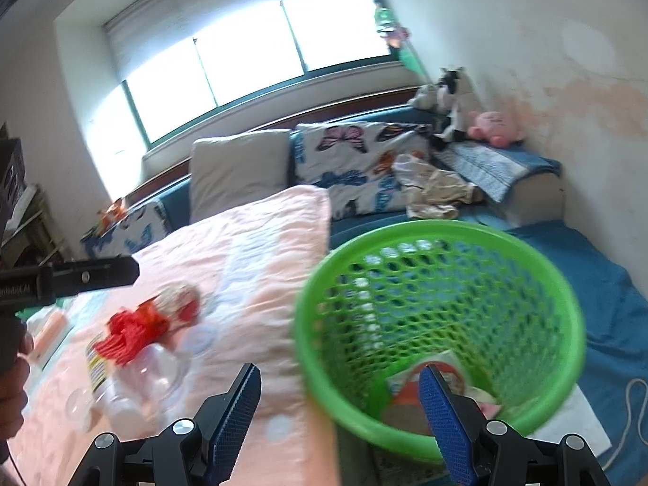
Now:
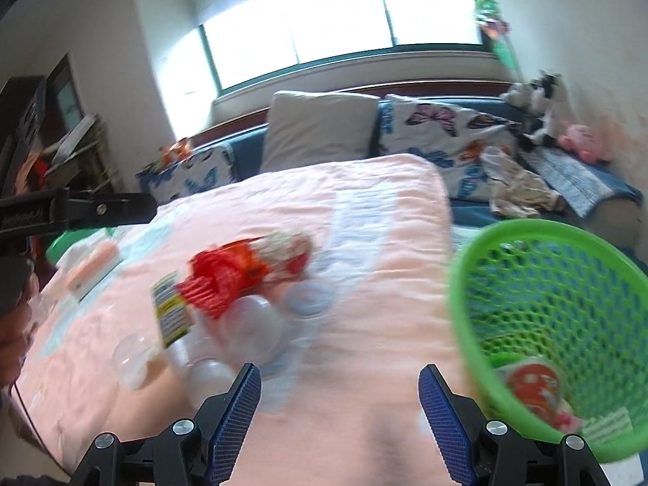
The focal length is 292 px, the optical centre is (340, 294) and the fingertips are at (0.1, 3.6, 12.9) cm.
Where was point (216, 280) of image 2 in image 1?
[124, 336]
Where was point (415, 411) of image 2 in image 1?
[267, 420]
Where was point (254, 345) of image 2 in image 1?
[158, 385]
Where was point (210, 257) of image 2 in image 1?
[121, 318]
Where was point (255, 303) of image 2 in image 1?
[155, 350]
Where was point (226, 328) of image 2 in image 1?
[136, 375]
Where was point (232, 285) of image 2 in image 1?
[135, 339]
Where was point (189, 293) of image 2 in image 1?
[101, 350]
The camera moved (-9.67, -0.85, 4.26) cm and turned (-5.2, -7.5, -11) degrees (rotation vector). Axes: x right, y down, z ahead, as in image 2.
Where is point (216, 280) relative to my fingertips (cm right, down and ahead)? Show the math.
In image 1: (124, 336)
Lens distortion: too large to triangulate
Estimated depth ≈ 25.1 cm
Right of the camera ≈ -11.5 cm
Down from the camera ≈ -1.3 cm
From the fingertips = (right, down, depth) - fingertips = (-11.5, -1.3, 25.1) - (0.1, 3.6, 12.9) = (-11.6, -4.9, 12.2) cm
If I closed now, would that point be between the fingertips? no
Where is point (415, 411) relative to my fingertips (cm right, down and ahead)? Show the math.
In image 1: (267, 420)
Lens distortion: too large to triangulate
Estimated depth ≈ 17.7 cm
Right of the camera ≈ 4.9 cm
Down from the camera ≈ 7.7 cm
From the fingertips = (right, down, depth) - fingertips = (4.9, 7.7, 17.7) - (0.1, 3.6, 12.9) = (4.8, 4.1, 4.8) cm
If I closed now, would that point be between the fingertips? no
